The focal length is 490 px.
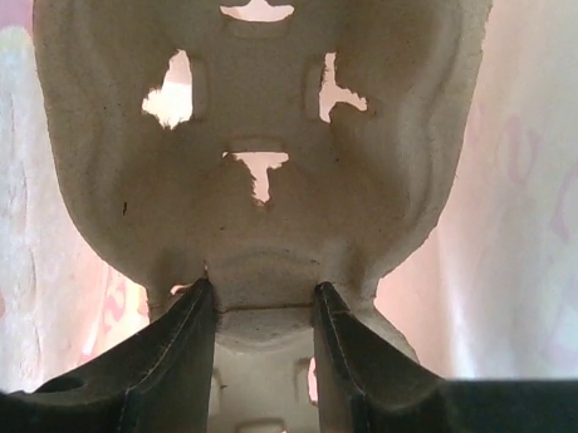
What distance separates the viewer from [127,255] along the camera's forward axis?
132 millimetres

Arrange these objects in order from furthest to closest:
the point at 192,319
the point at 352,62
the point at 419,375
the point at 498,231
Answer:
the point at 498,231
the point at 352,62
the point at 192,319
the point at 419,375

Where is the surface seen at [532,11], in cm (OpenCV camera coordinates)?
(10.1, -8.5, 20.4)

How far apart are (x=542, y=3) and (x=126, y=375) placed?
0.694 ft

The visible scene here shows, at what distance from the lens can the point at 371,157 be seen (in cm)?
14.0

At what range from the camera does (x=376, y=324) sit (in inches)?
5.57

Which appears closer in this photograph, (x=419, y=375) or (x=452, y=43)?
(x=419, y=375)

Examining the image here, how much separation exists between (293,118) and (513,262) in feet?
0.578

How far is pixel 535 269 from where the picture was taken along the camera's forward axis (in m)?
0.259

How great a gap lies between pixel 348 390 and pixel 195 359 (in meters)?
0.047

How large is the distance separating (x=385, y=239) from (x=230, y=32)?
71 millimetres

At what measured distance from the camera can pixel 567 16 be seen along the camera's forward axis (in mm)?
199

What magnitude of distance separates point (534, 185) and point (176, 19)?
189mm

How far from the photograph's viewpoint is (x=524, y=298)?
10.64 inches

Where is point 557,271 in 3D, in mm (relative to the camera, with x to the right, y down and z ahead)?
(139, 29, 253)

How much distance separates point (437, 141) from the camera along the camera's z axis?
0.412 ft

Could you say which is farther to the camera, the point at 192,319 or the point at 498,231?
the point at 498,231

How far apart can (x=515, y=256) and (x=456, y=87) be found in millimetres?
172

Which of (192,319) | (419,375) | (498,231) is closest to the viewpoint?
(419,375)

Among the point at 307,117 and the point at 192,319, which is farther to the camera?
the point at 307,117

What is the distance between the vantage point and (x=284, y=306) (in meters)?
0.142

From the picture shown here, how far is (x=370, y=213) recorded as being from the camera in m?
0.142

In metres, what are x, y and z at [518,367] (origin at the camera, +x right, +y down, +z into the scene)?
(0.138, 0.091, 0.293)
